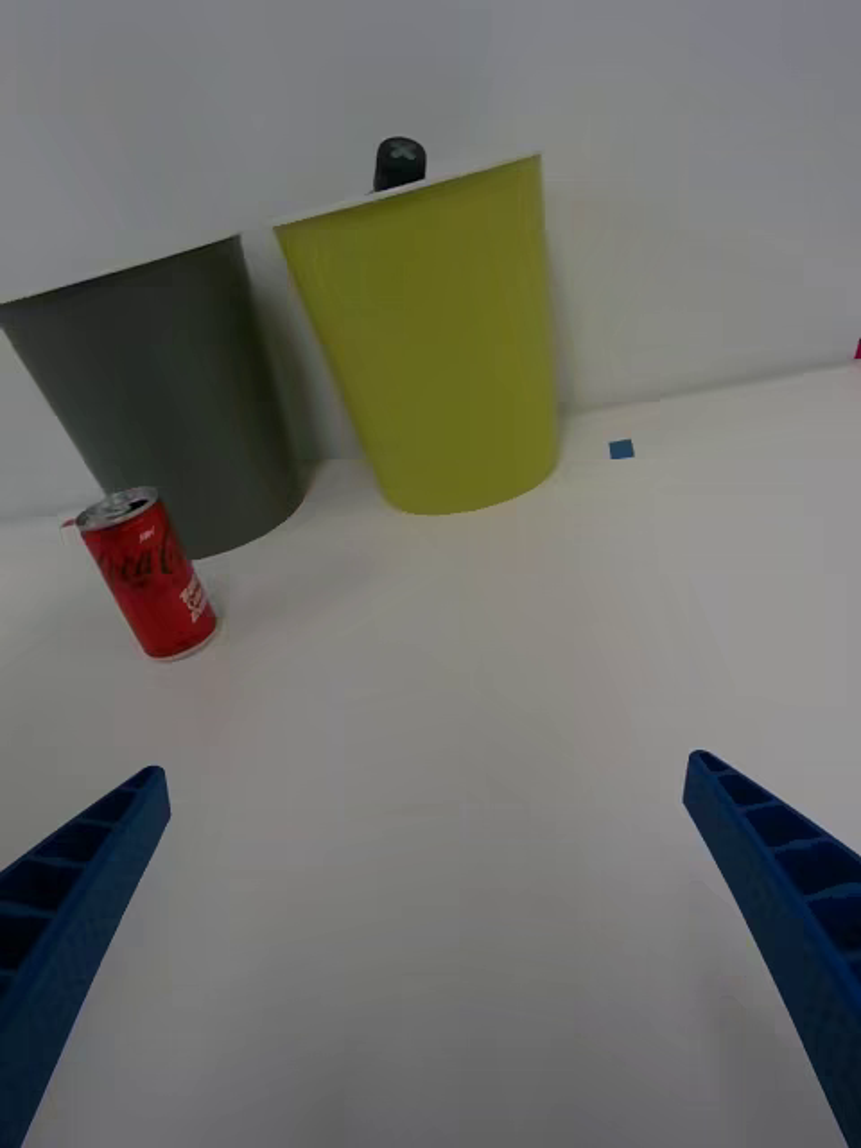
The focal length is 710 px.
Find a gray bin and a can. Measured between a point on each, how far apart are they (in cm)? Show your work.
Gray bin: pixel (169, 395), depth ≈ 51.9 cm
Can: pixel (151, 576), depth ≈ 43.1 cm
Offset across the image ≈ 13.6 cm
Depth offset = 51.9 − 43.1 = 8.8 cm
Straight-line distance = √(offset across the image² + depth offset²) = √(13.6² + 8.8²) = 16.2 cm
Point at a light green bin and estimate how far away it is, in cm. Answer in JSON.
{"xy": [442, 330], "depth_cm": 47.5}
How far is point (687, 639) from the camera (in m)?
0.361
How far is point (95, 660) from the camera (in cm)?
48.8
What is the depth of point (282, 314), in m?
0.662
